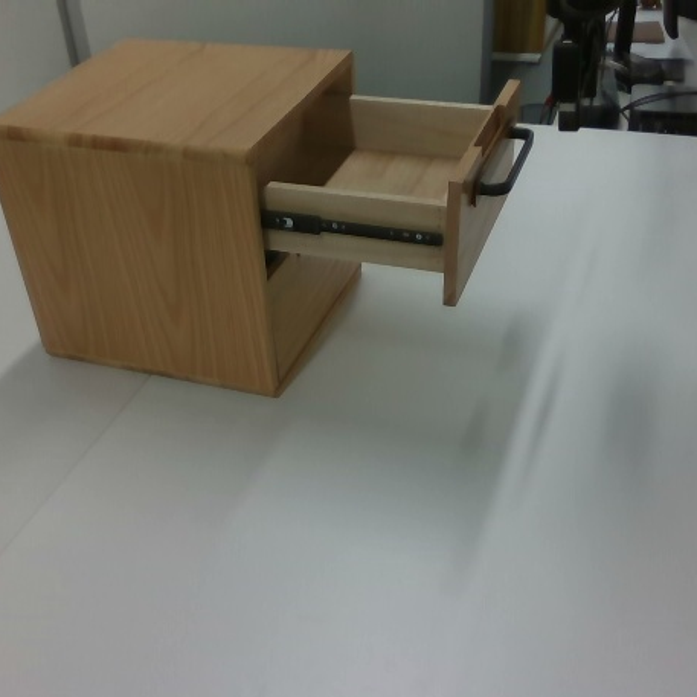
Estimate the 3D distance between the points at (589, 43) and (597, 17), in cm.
3.2
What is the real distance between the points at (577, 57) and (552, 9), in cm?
6.3
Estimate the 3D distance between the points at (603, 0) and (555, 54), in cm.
6.9
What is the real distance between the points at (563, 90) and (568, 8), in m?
0.081
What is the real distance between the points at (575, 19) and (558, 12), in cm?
1.9
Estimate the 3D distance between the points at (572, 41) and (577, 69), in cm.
2.8
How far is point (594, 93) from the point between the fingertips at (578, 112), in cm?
4.4
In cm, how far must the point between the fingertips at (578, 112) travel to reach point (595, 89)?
4.5
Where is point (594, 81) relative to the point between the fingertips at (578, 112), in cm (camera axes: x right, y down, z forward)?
2.2, -3.9, 1.5
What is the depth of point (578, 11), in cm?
95.2
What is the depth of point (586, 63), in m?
0.983
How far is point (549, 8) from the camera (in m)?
0.974
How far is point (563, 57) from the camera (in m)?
0.955
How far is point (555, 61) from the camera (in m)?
0.960
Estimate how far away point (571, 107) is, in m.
0.997
